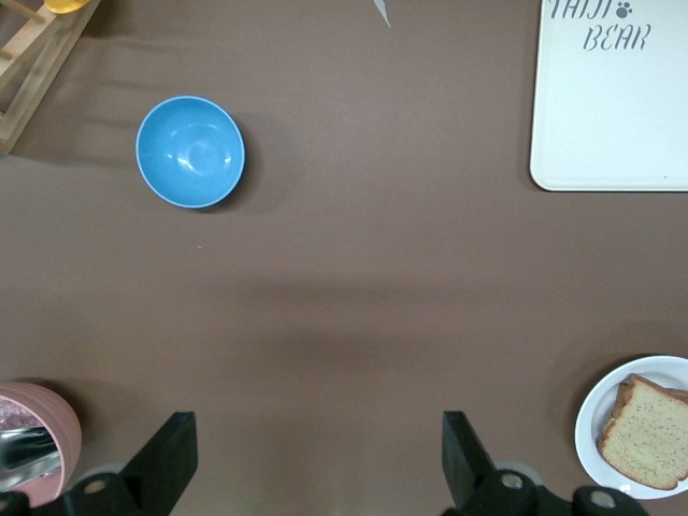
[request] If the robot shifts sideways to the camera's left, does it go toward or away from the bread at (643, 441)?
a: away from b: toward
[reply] a
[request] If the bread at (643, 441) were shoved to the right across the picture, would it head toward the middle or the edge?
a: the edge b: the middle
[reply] a
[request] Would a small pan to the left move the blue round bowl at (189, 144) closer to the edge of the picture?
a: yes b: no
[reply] b
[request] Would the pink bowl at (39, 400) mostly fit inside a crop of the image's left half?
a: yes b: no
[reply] a
